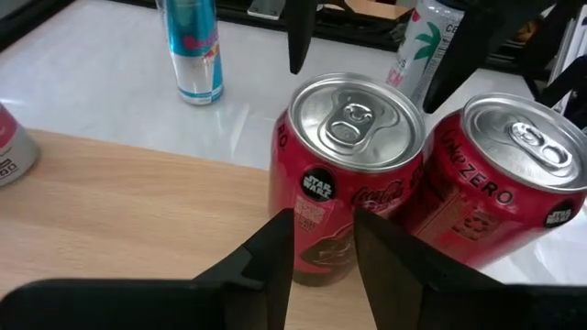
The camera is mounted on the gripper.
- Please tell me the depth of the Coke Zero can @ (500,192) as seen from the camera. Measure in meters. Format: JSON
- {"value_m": 0.111}
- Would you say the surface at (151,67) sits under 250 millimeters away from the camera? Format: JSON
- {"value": false}
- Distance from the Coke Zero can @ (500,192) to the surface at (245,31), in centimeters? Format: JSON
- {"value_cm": 44.2}
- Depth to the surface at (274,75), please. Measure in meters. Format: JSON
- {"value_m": 0.401}
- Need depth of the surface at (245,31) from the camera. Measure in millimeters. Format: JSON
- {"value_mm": 460}
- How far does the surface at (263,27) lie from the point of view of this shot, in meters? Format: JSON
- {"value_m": 0.470}
